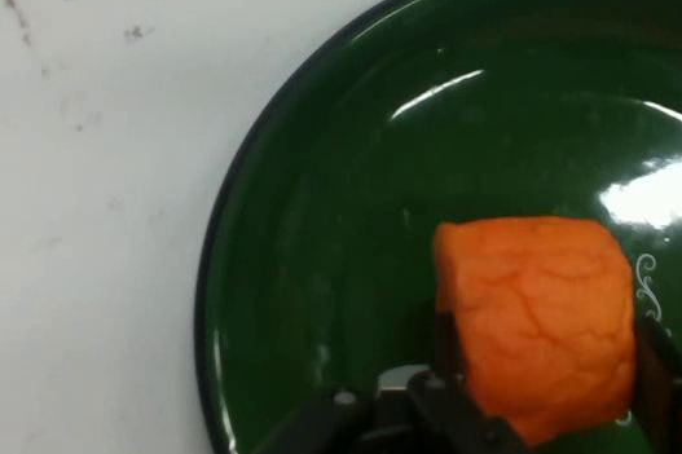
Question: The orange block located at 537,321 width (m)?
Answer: 0.041 m

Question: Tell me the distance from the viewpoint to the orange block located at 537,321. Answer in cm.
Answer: 17.8 cm

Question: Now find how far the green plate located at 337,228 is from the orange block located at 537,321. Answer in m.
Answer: 0.099 m

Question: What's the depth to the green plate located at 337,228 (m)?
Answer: 0.259 m

